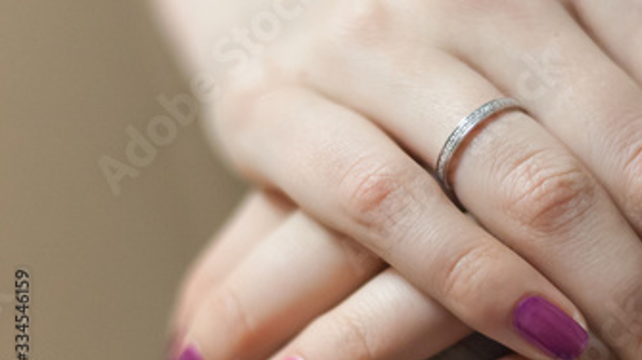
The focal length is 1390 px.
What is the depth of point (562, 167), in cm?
23.8
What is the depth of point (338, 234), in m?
0.252
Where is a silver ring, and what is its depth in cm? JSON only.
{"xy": [464, 135], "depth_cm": 24.2}
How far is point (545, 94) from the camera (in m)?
0.247
